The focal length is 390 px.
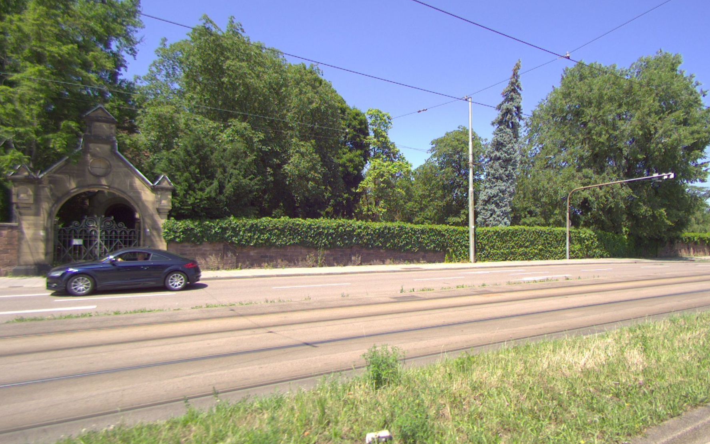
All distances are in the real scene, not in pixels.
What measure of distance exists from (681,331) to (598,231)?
3287 centimetres

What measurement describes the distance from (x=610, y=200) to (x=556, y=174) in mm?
4705

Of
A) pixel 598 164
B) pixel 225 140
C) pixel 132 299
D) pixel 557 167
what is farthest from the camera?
pixel 557 167

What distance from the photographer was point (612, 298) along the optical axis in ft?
33.9

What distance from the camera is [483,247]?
27.1 metres

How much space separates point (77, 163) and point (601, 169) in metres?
36.4

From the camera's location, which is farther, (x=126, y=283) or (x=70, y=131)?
(x=70, y=131)

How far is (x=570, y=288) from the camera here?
1270cm

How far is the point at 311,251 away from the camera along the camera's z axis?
21.0 metres

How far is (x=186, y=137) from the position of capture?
1842cm

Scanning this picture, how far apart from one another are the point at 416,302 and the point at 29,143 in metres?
19.0

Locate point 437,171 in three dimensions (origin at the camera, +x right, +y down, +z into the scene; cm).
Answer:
(811, -478, 3877)

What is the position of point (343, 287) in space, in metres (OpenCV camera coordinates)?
(-0.37, 2.10, 13.03)

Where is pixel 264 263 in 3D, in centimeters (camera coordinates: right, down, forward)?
(-451, 202, 1980)

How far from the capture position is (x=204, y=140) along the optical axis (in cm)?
1953

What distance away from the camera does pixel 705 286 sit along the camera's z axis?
13.0 m

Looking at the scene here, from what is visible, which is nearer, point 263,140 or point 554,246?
point 263,140

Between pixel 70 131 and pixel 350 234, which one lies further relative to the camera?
pixel 350 234

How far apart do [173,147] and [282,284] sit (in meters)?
8.49

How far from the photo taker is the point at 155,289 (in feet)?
39.7

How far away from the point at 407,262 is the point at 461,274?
5566 mm

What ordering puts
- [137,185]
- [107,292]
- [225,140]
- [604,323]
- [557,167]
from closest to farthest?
[604,323], [107,292], [137,185], [225,140], [557,167]

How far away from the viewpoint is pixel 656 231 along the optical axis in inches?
1394
